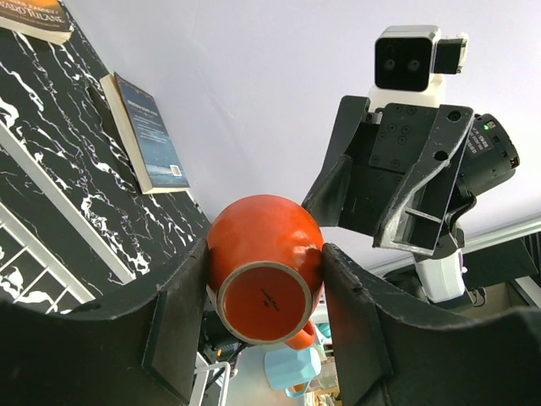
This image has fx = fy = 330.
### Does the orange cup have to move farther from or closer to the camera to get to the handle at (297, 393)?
farther

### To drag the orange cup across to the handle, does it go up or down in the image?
down

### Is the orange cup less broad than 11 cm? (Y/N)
Y

